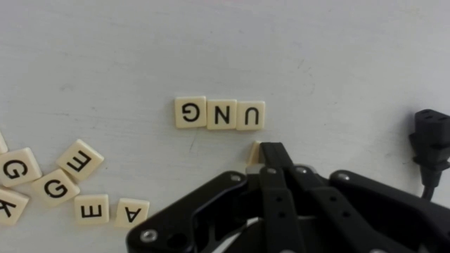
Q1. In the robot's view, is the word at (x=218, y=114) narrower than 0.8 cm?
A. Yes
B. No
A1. B

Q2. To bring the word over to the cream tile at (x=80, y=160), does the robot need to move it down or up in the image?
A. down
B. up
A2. A

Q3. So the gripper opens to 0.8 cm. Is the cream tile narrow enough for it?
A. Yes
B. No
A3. B

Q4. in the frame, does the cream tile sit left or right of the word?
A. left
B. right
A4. A

